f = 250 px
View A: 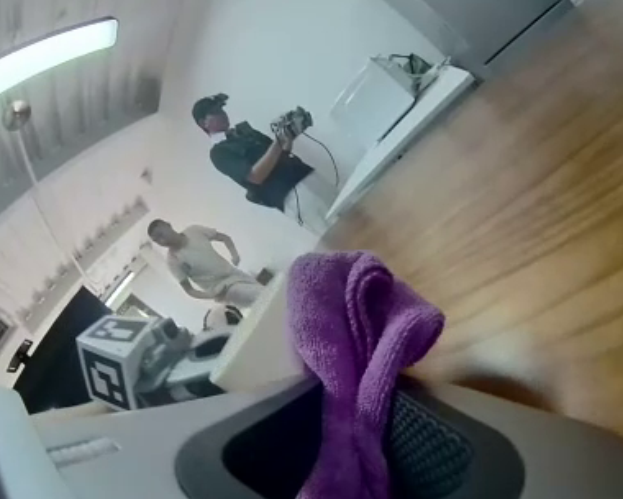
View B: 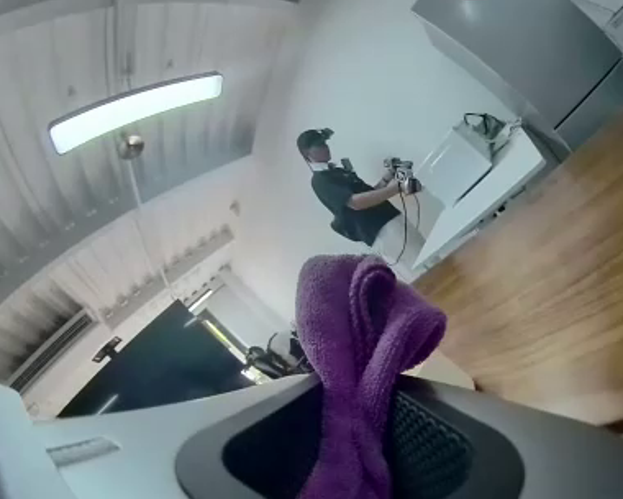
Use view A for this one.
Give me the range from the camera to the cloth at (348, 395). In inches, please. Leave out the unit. 3.5
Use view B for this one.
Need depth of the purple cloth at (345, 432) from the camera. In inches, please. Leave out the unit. 3.7
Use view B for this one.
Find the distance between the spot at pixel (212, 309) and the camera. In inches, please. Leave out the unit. 195.4
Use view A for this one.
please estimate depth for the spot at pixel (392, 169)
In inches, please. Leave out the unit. 21.4
